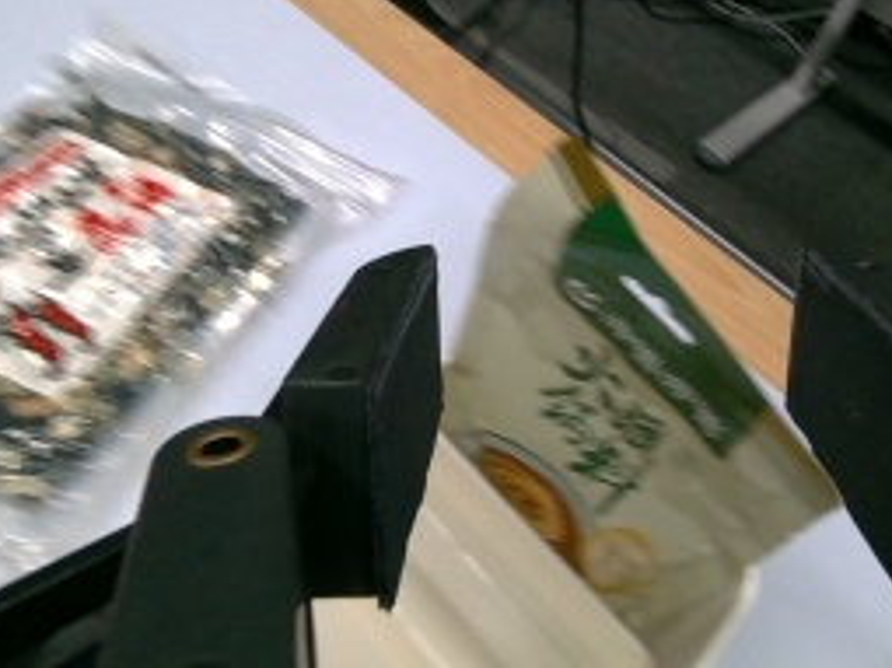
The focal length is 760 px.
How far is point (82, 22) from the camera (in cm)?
44.5
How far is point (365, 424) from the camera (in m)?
0.07
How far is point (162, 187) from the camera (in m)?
0.37
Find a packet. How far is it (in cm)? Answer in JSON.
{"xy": [610, 417], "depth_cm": 25.1}
